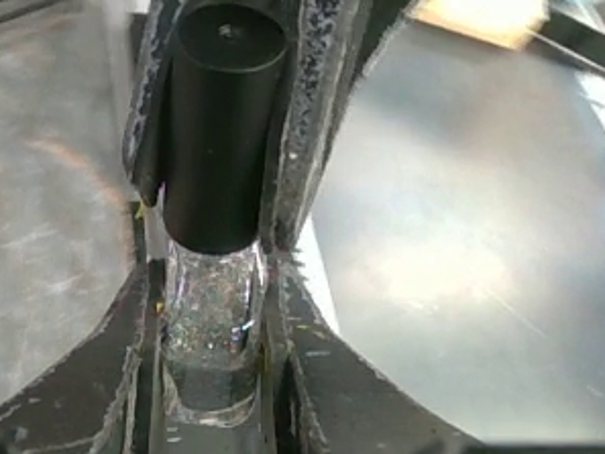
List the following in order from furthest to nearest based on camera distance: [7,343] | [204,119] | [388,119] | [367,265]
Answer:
1. [388,119]
2. [367,265]
3. [7,343]
4. [204,119]

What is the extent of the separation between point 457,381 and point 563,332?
11.9cm

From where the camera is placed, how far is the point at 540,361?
0.595 meters

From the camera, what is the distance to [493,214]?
665 mm

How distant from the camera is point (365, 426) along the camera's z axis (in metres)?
0.087

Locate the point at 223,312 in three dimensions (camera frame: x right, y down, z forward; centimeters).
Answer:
(-1.2, 1.3, 11.9)

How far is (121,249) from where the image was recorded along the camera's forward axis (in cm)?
49.0

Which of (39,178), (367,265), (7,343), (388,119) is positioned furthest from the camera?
(388,119)

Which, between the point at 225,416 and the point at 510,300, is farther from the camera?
the point at 510,300

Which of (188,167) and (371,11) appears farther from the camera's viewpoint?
(371,11)

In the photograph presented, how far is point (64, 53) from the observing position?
55.8cm

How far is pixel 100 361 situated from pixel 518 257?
0.579 m

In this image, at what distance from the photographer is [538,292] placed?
2.086 ft

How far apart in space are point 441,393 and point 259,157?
45.5 centimetres

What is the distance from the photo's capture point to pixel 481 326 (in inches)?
23.17

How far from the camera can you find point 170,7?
0.347 feet

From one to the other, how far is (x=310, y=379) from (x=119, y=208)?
422 millimetres

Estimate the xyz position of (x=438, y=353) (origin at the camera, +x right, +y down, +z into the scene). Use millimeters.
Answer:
(91, 85, 557)

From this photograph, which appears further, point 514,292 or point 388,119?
point 388,119

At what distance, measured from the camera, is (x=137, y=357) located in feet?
0.348

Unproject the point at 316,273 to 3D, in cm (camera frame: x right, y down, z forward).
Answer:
(0.9, 3.1, 54.7)

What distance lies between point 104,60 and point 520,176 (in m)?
0.369

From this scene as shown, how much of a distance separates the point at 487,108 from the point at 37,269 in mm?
454
